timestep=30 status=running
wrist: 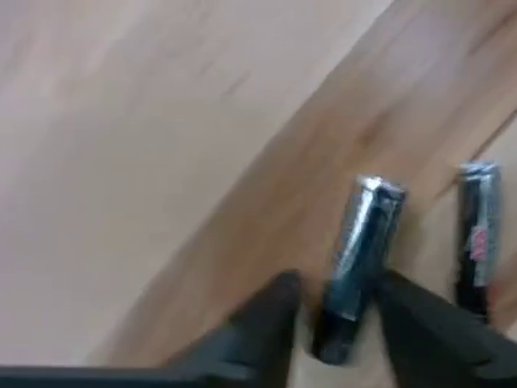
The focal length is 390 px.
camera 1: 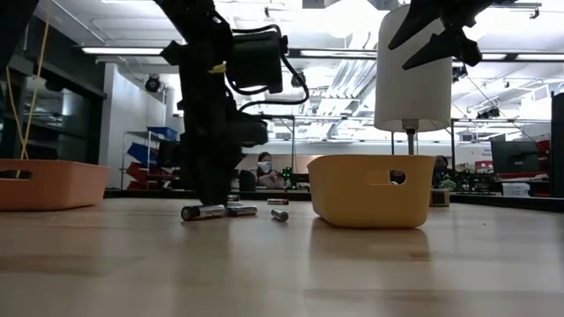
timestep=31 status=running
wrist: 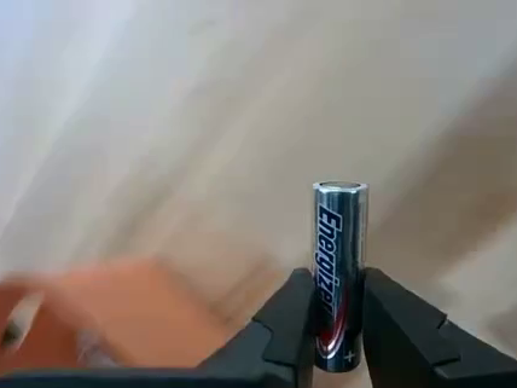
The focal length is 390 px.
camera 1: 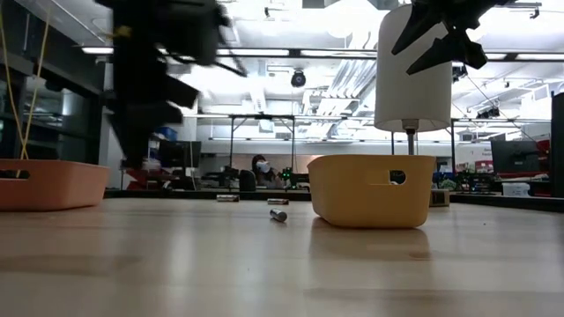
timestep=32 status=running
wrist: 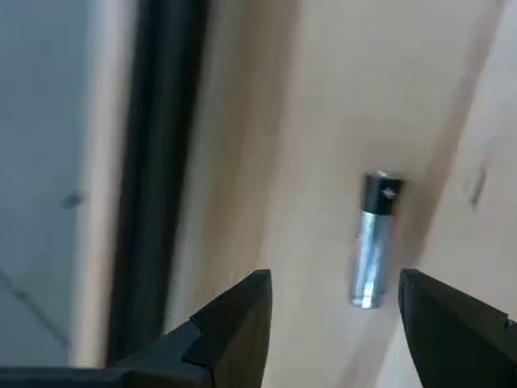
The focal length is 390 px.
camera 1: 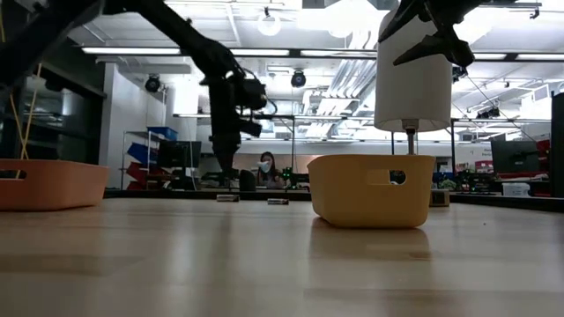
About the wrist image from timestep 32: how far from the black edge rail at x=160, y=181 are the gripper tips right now Estimated at 8.0 centimeters.
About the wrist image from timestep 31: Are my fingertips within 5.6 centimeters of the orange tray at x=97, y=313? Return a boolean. False
